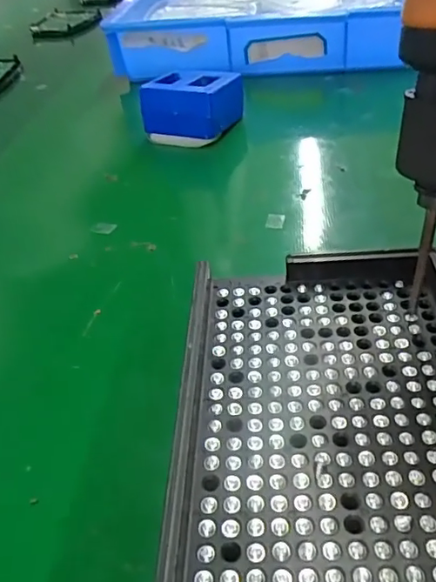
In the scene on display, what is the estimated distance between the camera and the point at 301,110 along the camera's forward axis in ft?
1.427

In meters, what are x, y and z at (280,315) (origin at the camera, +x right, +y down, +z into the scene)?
(0.022, 0.009, 0.191)

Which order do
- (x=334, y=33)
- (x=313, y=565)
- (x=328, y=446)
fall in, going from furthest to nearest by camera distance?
(x=334, y=33), (x=328, y=446), (x=313, y=565)

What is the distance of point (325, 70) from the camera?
41.8 centimetres

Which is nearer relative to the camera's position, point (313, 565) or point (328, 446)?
point (313, 565)

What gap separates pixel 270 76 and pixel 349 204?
0.671 ft

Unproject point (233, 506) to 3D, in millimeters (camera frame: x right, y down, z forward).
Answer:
(4, 55, 139)

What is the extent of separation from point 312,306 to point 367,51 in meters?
0.292

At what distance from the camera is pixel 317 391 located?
0.537 feet

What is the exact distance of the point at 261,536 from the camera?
0.435 feet

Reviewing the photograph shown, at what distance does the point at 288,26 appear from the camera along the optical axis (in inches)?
15.19

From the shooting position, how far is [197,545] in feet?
0.435

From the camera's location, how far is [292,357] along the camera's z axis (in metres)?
0.175

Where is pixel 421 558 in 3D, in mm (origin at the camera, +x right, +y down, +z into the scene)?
(47, 61, 124)

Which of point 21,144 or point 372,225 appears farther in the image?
point 21,144

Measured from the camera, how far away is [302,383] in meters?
0.167

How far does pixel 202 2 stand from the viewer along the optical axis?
1.666ft

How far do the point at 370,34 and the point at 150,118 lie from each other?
183 mm

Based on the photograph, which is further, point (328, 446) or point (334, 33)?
point (334, 33)

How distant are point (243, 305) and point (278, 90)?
0.961 feet

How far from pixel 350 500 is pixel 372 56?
1.197ft

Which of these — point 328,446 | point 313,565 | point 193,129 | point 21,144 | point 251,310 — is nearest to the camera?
point 313,565

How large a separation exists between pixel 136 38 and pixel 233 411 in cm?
34.8
